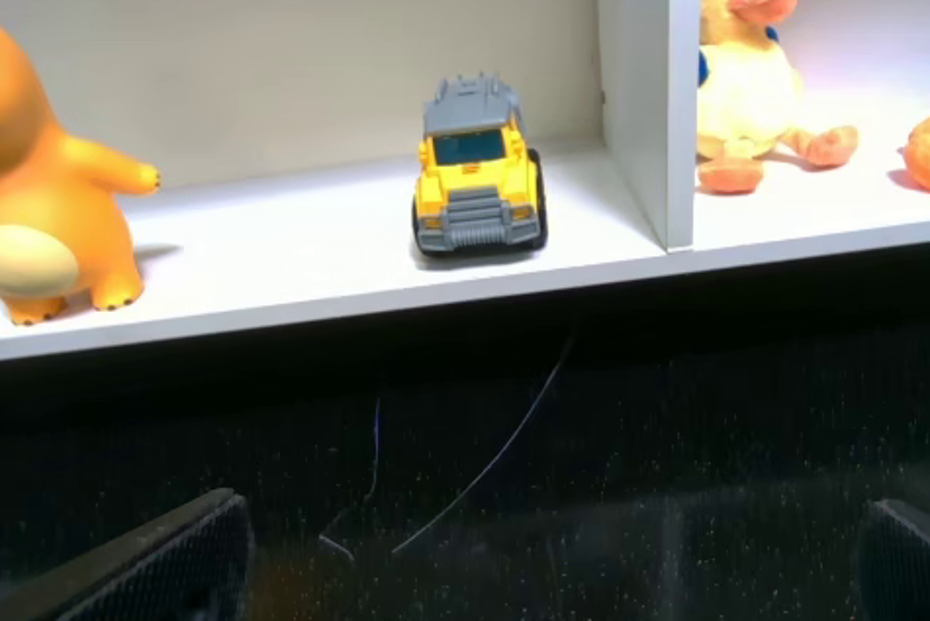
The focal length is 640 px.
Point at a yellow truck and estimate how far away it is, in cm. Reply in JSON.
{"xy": [478, 208], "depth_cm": 28.4}
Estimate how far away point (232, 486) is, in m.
0.337
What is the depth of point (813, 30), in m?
0.388
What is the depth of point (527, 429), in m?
0.350
